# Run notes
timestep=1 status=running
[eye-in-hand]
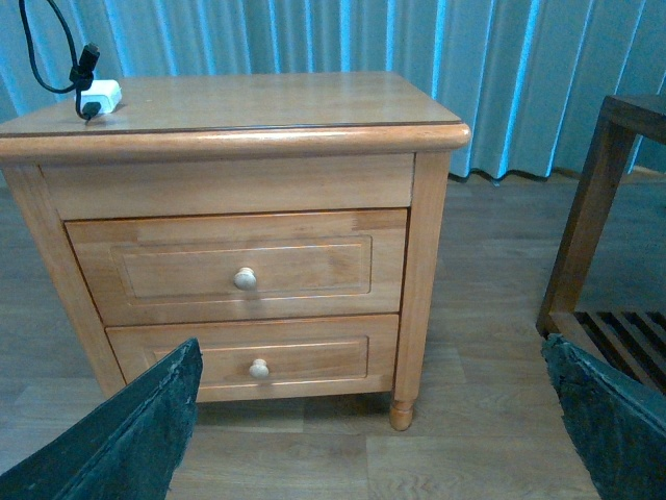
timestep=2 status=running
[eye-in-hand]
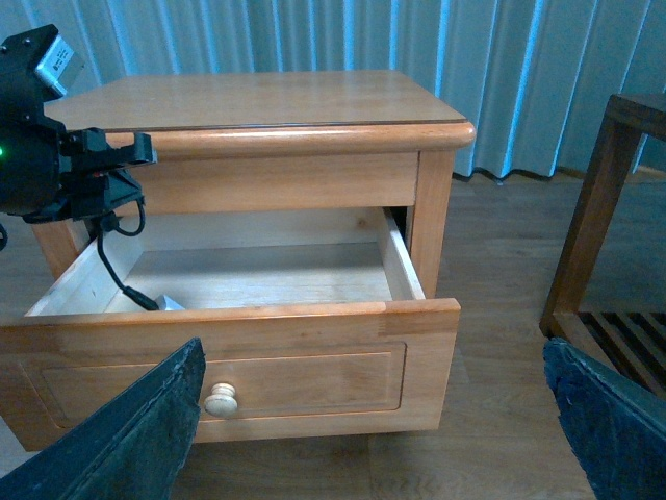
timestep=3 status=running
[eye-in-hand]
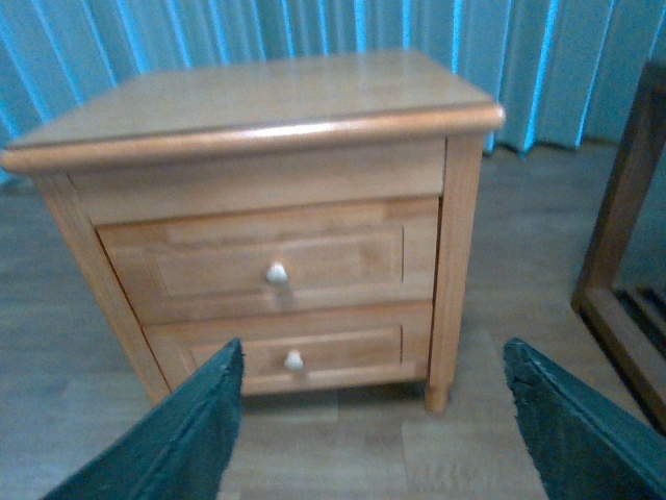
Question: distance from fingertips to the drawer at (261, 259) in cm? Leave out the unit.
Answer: 38.5

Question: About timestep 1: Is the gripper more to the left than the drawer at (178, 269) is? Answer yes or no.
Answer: no

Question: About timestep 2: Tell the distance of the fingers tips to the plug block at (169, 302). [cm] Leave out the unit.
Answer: 38.3

